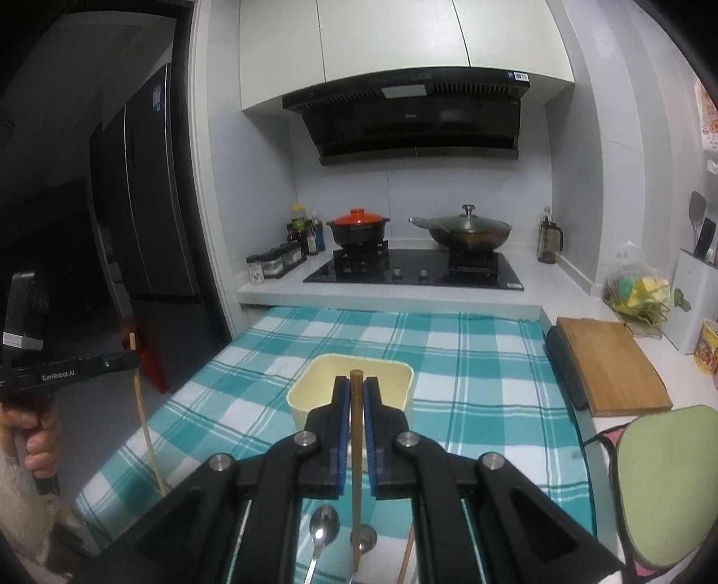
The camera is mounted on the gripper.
1. How wide is the red-lidded pot, so I know how far to open the claw (cm)? Format: JSON
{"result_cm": 20.5}
2. Which one is closer to the lens, the wok at (465, 234) or the red-lidded pot, in this image? Format: JSON
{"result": "wok"}
3. Tell me the distance between the camera and the spoon at (325, 518). Give it in cm. Format: JSON
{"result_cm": 28.1}
